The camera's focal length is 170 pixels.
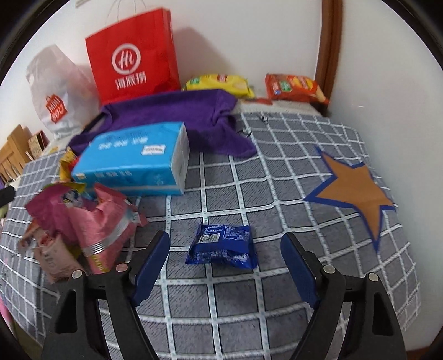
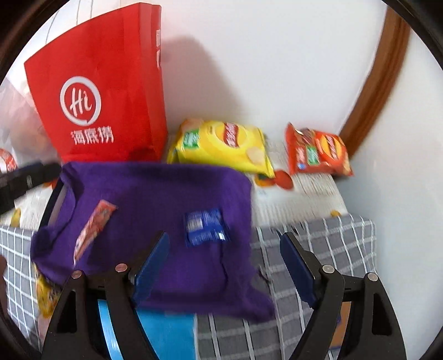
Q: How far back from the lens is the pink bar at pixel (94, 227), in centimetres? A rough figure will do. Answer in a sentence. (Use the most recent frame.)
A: The camera sees the pink bar at pixel (94, 227) at a depth of 18 centimeters.
